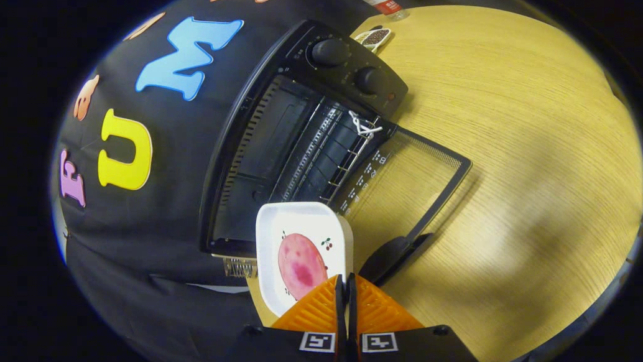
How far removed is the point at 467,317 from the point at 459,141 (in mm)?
214

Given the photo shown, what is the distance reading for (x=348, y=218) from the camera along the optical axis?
27.0 cm

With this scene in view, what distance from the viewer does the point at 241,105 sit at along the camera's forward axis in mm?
169

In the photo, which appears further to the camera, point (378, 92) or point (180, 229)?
point (180, 229)

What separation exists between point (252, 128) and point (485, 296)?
29.5 cm

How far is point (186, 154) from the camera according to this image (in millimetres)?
575

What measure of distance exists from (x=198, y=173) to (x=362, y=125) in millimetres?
621

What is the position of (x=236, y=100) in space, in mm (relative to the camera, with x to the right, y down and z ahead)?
(-87, -93, 178)

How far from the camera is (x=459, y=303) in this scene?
0.421 feet

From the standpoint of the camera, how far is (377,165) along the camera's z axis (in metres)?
0.25

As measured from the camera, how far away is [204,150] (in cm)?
59.5

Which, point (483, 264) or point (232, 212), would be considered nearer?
point (483, 264)

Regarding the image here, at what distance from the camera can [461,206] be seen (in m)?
0.16

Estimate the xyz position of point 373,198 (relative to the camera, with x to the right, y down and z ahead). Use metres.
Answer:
(0.064, 0.024, 0.248)

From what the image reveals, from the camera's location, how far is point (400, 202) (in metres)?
0.22

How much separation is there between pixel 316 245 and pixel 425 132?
19.0 centimetres

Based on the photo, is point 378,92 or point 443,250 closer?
point 443,250
